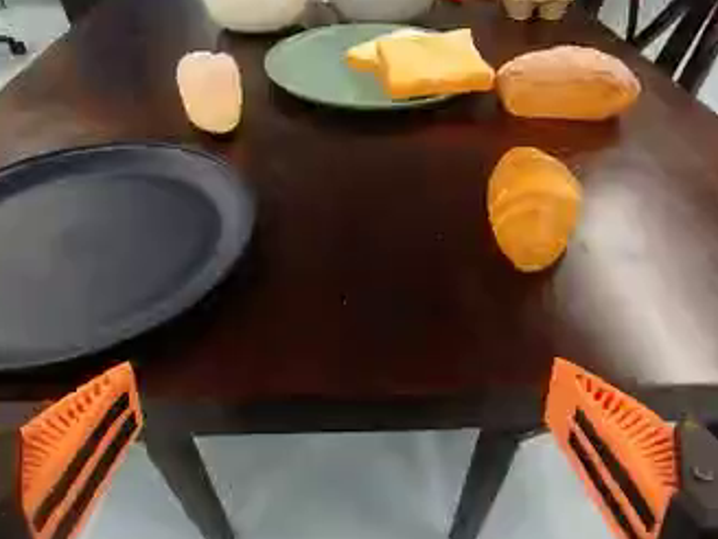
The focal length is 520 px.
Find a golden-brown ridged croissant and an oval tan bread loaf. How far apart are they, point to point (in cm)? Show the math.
Golden-brown ridged croissant: at (535, 211), depth ≈ 35.2 cm
Oval tan bread loaf: at (568, 84), depth ≈ 50.4 cm
Difference in the image plane ≈ 16.5 cm
Depth difference = 50.4 - 35.2 = 15.2 cm
Distance = √(difference in the image plane² + depth difference²) = √(16.5² + 15.2²) = 22.4 cm
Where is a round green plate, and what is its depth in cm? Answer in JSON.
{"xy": [318, 79], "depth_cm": 59.6}
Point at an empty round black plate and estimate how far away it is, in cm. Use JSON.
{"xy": [62, 259], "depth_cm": 36.4}
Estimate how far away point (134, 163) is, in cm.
45.3
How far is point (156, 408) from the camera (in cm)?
28.0
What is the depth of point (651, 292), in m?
0.340
